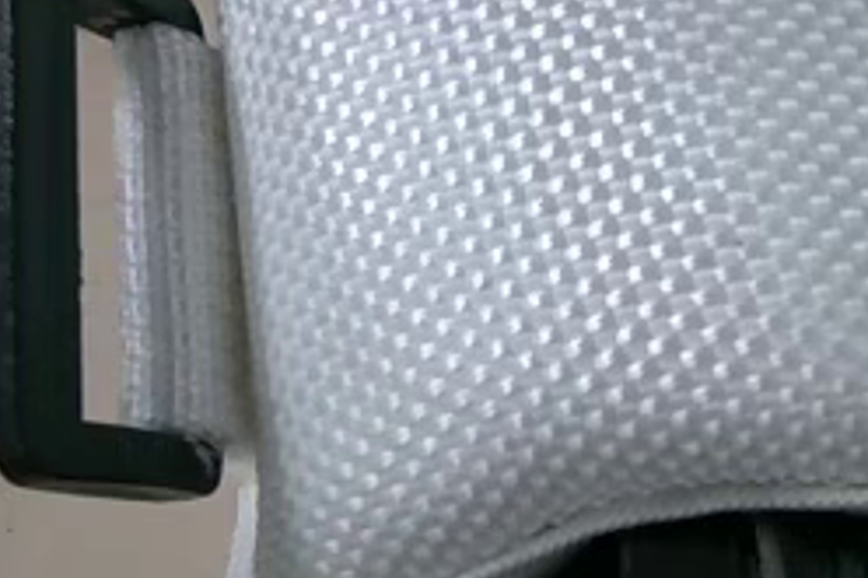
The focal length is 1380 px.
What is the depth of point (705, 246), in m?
0.07
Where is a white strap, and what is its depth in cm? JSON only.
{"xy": [173, 148], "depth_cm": 8.4}
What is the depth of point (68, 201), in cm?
7.7
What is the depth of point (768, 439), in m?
0.07
